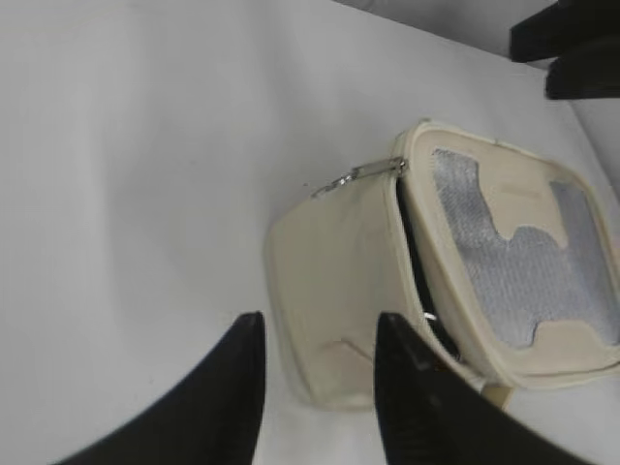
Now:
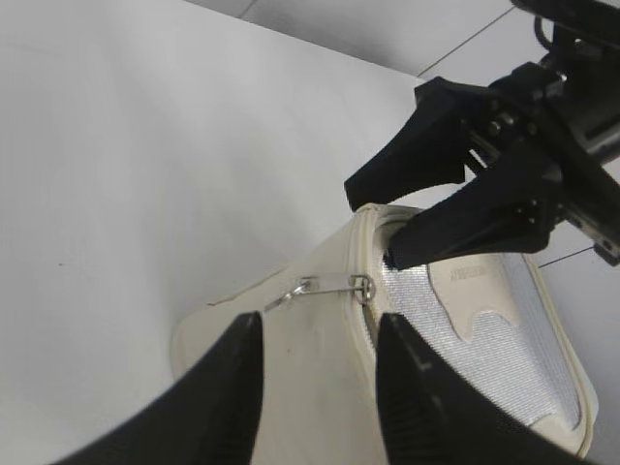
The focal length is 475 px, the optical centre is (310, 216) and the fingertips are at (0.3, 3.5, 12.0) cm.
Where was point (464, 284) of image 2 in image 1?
[513, 197]
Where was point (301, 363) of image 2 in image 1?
[348, 235]
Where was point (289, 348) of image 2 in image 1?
[337, 225]
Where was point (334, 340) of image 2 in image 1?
[373, 211]
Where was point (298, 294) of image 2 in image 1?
[350, 180]
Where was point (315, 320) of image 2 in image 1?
[361, 198]
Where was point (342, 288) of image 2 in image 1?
[383, 169]
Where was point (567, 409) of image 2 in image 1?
[610, 329]
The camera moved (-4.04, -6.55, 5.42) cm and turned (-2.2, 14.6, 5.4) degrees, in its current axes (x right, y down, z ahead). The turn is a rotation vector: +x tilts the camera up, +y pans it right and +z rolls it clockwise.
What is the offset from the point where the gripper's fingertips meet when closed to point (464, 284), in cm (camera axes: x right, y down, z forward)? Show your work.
Same point in image 1: (513, 197)
Lens distortion: small
Corrected for the turn = (513, 197) rotated by (2.2, -14.6, -5.4) degrees = (379, 168)
Shift in y = 168 − 284 = -116 px
Pixels from centre = 168 − 216 = -48 px
Depth = (focal length × move down − pixels from centre × move ahead) / shift = (475 × (-6.55) − (-48) × 5.42) / (-116) = (-3111.25 − (-260.16)) / (-116) = -2851.09 / (-116) = 24.6 cm
Right of the camera = (x − centre x) × depth / focal length = (464 − 310) × 24.6 / 475 = 8.0 cm
Down from the camera = (y − centre y) × depth / focal length = (284 − 216) × 24.6 / 475 = 3.5 cm
Offset = (right, down, depth) − fingertips = (8.0, 3.5, 24.6) − (0.3, 3.5, 12.0) = (7.7, 0.0, 12.6) cm
Between the fingers? no
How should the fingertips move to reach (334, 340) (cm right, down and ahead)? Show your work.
Same point in image 1: (373, 211)
Lens distortion: small
Corrected for the turn = (373, 211) rotated by (2.2, -14.6, -5.4) degrees = (250, 193)
Shift in y = 193 − 340 = -147 px
Pixels from centre = 193 − 216 = -23 px
Depth = (focal length × move down − pixels from centre × move ahead) / shift = (475 × (-6.55) − (-23) × 5.42) / (-147) = (-3111.25 − (-124.66)) / (-147) = -2986.59 / (-147) = 20.3 cm
Right of the camera = (x − centre x) × depth / focal length = (334 − 310) × 20.3 / 475 = 1.0 cm
Down from the camera = (y − centre y) × depth / focal length = (340 − 216) × 20.3 / 475 = 5.3 cm
Offset = (right, down, depth) − fingertips = (1.0, 5.3, 20.3) − (0.3, 3.5, 12.0) = (0.7, 1.8, 8.3) cm
Between the fingers? no
